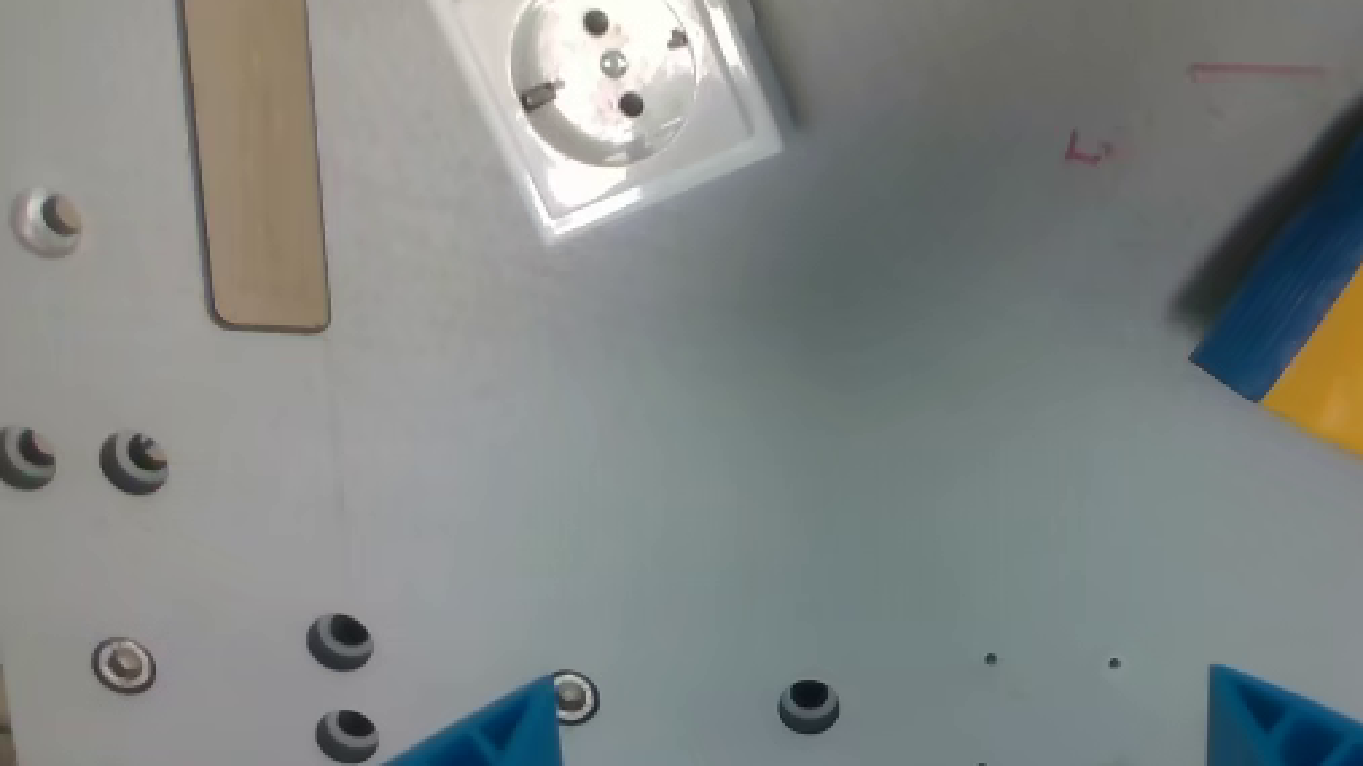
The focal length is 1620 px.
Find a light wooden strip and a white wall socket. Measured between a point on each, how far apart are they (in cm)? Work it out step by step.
Light wooden strip: pixel (262, 122), depth ≈ 51.3 cm
White wall socket: pixel (611, 63), depth ≈ 47.1 cm
Offset across the image ≈ 11.6 cm
Depth offset = 51.3 - 47.1 = 4.2 cm
Distance = √(offset across the image² + depth offset²) = √(11.6² + 4.2²) = 12.3 cm
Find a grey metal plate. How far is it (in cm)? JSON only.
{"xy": [888, 444], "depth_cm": 56.6}
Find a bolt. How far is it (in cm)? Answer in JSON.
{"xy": [807, 708], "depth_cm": 61.5}
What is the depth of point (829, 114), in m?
0.515
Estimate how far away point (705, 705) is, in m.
0.612
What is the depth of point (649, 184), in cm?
48.7
